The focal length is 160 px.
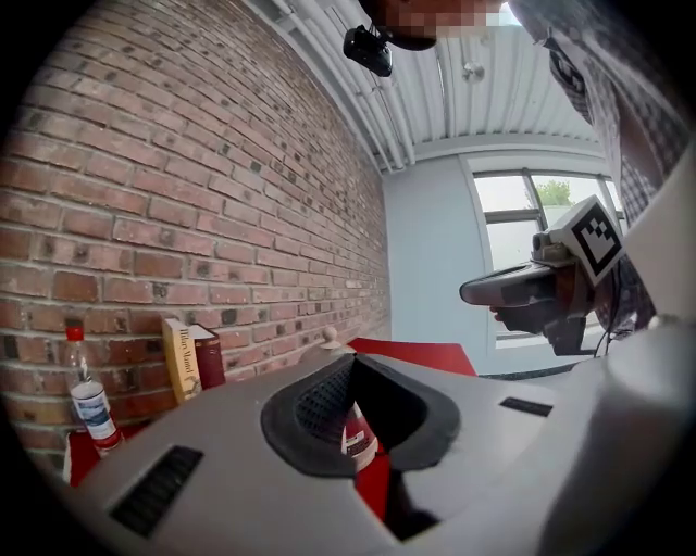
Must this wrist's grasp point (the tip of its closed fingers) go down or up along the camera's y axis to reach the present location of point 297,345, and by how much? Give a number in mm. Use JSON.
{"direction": "down", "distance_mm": 212}

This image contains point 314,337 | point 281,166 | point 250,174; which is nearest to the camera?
point 250,174

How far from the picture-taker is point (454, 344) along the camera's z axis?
0.744 metres

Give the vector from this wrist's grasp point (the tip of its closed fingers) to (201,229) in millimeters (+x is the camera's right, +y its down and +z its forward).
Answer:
(-365, -163, 198)

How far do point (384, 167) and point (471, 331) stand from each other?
222.0 cm

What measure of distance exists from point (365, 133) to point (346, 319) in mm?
1750

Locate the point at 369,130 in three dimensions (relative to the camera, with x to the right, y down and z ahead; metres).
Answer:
(0.173, -1.357, 1.249)

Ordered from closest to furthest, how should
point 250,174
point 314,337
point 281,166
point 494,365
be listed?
1. point 250,174
2. point 281,166
3. point 314,337
4. point 494,365

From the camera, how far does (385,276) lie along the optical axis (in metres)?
1.709

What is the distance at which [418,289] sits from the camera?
1.726m

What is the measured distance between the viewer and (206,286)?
0.317 m

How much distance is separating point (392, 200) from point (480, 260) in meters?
1.246

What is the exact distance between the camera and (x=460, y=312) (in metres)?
1.514

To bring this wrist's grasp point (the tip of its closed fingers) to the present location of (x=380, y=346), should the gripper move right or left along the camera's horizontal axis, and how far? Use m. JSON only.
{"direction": "right", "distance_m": 0.147}

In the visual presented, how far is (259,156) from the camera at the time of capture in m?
0.445

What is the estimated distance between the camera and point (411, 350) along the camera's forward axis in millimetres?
751

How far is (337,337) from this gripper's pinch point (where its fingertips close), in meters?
0.758

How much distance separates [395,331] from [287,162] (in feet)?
5.934

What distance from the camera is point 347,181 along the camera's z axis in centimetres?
104.2

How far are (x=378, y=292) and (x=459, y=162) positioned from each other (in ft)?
6.369

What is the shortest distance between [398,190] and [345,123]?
107.0cm

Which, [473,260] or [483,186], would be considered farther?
[483,186]

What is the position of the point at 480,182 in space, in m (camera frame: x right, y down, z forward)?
(1.745, -1.247, 1.712)

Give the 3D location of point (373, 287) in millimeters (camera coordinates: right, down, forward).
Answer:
(188, 101, 1344)

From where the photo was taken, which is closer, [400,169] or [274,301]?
[274,301]

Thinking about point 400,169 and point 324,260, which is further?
point 400,169

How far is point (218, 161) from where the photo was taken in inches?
12.77
